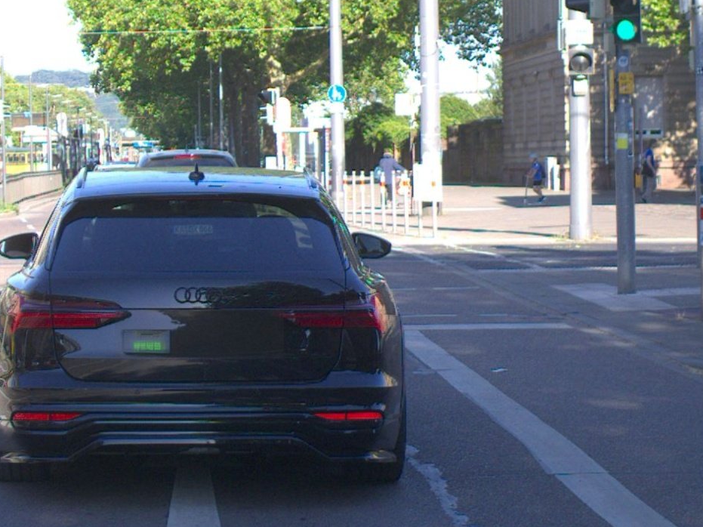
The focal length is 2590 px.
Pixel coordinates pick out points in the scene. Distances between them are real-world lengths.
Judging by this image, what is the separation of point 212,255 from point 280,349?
533 millimetres

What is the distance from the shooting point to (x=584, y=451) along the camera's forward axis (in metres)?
13.0

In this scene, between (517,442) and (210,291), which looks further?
(517,442)

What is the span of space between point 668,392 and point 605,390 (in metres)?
0.39

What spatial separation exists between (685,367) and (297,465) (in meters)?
7.84

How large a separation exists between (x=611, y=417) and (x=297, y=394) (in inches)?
179

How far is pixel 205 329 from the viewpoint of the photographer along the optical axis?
10.5 meters

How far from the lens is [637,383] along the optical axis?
16712 millimetres

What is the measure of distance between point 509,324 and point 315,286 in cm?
1164

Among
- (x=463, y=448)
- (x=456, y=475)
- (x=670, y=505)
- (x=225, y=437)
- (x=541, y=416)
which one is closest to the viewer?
(x=225, y=437)

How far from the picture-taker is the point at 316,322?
413 inches

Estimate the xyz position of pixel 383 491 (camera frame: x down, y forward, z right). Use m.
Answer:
(0.97, 11.16, 0.14)

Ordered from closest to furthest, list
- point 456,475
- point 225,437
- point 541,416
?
1. point 225,437
2. point 456,475
3. point 541,416

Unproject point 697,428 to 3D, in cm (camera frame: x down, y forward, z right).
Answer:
(89, 1419, 187)

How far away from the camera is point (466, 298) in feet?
83.8

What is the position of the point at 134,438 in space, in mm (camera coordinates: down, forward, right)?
(701, 10439, -875)

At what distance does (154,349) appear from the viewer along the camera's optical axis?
34.4 ft

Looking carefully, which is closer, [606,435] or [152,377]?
[152,377]

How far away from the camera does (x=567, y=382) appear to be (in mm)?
16785

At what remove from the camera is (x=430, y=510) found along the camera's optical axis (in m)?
11.2

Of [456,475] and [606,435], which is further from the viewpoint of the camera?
[606,435]

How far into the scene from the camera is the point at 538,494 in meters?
11.4

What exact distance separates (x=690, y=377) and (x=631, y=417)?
2.69 m
